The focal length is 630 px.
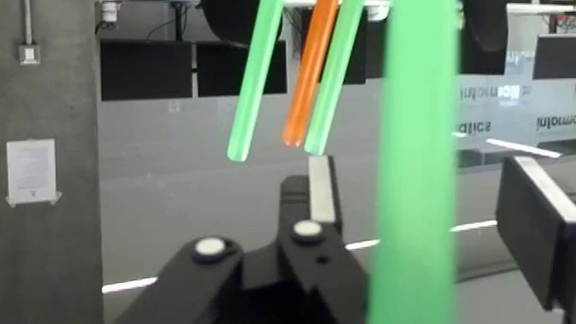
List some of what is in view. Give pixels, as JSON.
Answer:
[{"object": "blurred green straw", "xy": [420, 92]}]

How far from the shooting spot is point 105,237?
3610 millimetres

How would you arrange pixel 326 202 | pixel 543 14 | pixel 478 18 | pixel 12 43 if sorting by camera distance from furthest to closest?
pixel 543 14 → pixel 478 18 → pixel 12 43 → pixel 326 202

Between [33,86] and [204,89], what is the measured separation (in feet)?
2.975

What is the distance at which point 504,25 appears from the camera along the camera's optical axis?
3.424 m

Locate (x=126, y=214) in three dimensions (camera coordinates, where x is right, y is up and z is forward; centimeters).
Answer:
(-92.2, -29.6, 362.7)

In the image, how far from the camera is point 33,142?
2.886m

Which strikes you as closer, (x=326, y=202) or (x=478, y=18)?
(x=326, y=202)

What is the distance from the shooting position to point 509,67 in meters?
4.477

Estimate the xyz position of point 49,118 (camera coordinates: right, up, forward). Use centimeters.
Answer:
(-109.6, 20.4, 289.2)

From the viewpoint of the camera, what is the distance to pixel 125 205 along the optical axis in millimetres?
3607

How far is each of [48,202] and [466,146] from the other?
293.5 cm

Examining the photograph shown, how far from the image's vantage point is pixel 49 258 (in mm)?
3034

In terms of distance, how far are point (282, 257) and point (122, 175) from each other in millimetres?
3563

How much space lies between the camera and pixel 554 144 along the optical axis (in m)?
4.922

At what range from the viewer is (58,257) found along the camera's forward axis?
3054 mm

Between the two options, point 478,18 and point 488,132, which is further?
point 488,132

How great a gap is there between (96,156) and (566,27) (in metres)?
3.528
